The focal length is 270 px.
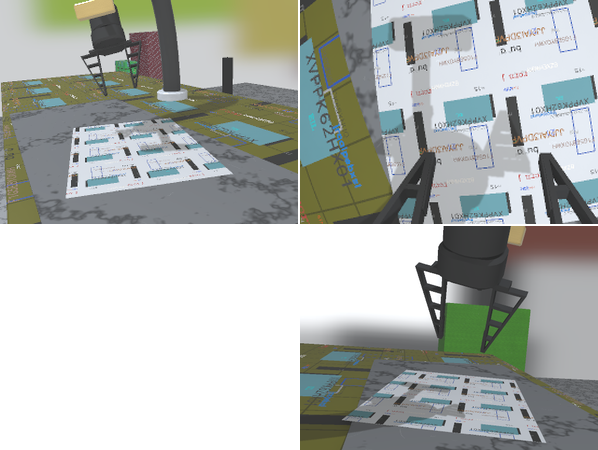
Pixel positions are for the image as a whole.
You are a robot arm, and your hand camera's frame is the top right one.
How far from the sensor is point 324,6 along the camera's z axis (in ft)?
0.91

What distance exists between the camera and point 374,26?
249 mm

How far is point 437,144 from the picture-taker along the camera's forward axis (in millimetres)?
231

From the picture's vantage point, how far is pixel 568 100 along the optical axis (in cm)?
19.3

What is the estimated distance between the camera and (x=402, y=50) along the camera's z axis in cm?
23.9

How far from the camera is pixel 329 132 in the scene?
0.28m

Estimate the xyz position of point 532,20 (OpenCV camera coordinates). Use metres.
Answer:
(0.065, -0.072, 0.199)

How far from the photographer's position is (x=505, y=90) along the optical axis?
0.686 ft

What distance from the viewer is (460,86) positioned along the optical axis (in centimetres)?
22.2

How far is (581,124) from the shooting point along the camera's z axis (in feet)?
0.62
